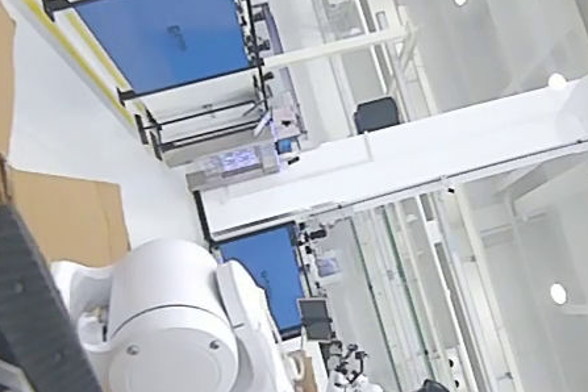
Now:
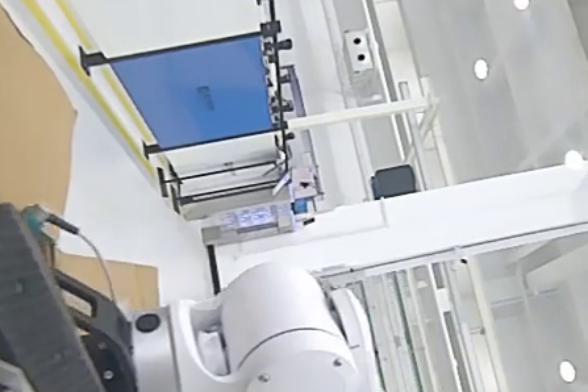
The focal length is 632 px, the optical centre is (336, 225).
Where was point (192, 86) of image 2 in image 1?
[162, 26]
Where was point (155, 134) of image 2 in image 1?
[129, 80]
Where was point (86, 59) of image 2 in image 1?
[48, 4]
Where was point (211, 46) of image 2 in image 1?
out of view
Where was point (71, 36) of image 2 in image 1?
out of view
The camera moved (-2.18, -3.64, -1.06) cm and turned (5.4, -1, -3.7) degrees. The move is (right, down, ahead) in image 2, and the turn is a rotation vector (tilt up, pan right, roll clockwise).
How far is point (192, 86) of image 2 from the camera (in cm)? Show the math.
In image 1: (162, 26)
Lens distortion: small
Corrected for the turn = (162, 26) rotated by (-5.4, 1, 3.7) degrees = (189, 80)
Disparity in y = 80 − 86 = -6 px, too small to triangulate
Depth ≈ 393.5 cm
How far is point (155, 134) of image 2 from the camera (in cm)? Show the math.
In image 1: (129, 80)
Lens distortion: small
Corrected for the turn = (129, 80) rotated by (-5.4, 1, 3.7) degrees = (152, 130)
Disparity in y = 130 − 134 = -4 px, too small to triangulate
Depth ≈ 441.1 cm
